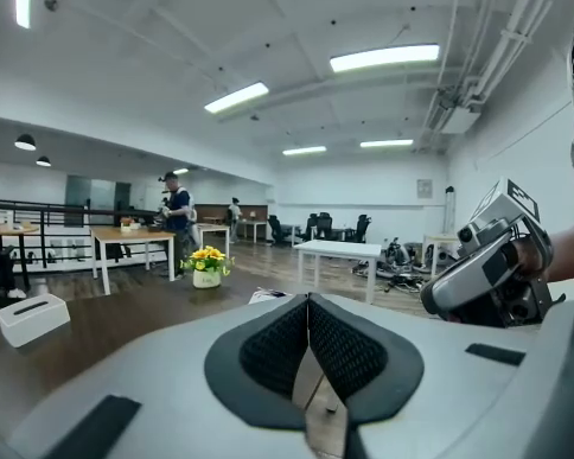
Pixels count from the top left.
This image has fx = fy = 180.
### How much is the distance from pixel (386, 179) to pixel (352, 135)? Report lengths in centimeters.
Roughly 171.0 cm.

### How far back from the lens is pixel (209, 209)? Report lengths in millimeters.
Roughly 6604 mm.

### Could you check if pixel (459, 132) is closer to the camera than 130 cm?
No.

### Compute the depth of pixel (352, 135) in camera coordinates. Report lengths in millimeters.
Roughly 4427 mm.

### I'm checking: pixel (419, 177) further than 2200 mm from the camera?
Yes.

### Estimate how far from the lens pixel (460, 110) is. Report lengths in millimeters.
Roughly 1764 mm.

